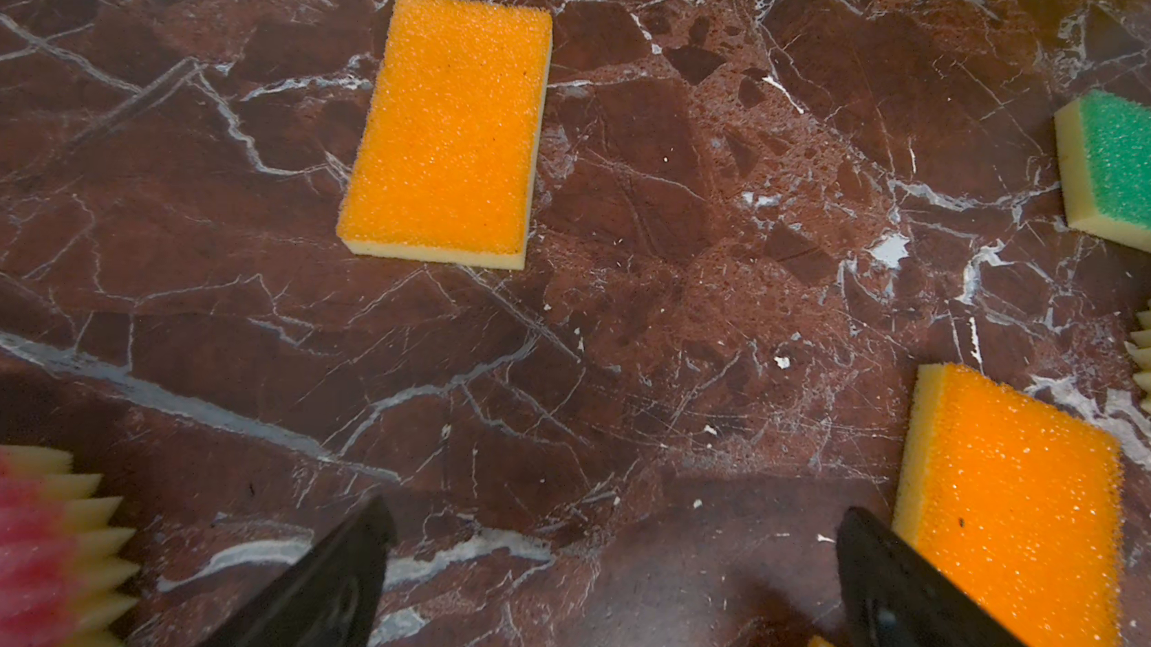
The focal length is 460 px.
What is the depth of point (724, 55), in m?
0.246
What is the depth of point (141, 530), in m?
0.154
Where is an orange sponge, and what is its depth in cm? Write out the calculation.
Position in the image: (449, 125)
Opposite edges: (367, 120), (539, 141)
Size in the image = √((539 - 367)² + (141 - 120)²) = 173 px
Physical size ≈ 6.9 cm
Distance = focal length × physical size / size in the image = 460 × 6.9 / 173 = 18.3 cm
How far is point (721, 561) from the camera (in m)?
0.170
